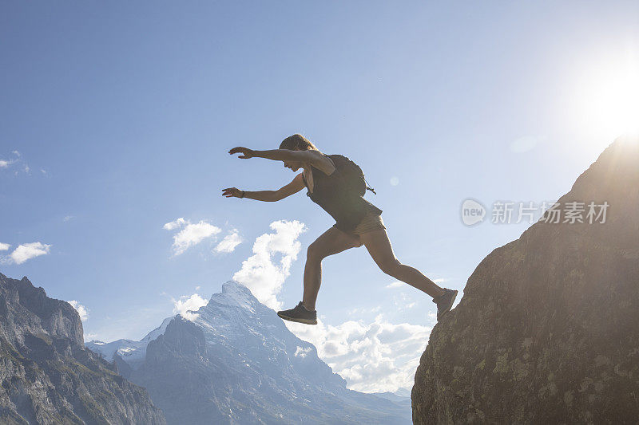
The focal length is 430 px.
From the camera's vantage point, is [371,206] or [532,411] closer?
[532,411]

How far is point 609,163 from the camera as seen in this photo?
448cm

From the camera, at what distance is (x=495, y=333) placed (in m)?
4.43

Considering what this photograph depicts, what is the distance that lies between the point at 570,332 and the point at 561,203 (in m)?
1.58

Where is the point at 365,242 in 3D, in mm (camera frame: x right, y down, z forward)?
(616, 407, 5793)

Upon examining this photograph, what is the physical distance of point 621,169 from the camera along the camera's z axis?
4.30 meters

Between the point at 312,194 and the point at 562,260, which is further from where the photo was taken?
the point at 312,194

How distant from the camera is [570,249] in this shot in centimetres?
421

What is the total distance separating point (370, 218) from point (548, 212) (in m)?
2.08

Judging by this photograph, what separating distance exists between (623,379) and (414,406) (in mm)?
2469

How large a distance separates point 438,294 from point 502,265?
1.03 meters

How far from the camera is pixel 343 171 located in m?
5.73

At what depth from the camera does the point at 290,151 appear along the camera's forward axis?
5215 millimetres

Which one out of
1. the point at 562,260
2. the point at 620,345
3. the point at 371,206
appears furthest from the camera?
the point at 371,206

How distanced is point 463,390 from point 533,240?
175cm

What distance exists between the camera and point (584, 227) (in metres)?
4.25

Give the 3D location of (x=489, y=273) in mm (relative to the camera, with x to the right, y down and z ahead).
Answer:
(1968, 713, 5008)

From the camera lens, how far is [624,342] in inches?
136

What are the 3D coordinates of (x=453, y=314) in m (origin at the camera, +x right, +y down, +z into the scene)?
(1.62, 1.24, 5.23)

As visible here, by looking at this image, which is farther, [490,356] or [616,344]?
[490,356]

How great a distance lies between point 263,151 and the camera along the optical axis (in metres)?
5.10

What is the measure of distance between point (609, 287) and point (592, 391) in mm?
897

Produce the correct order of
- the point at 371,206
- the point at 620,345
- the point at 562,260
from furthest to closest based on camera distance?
the point at 371,206
the point at 562,260
the point at 620,345
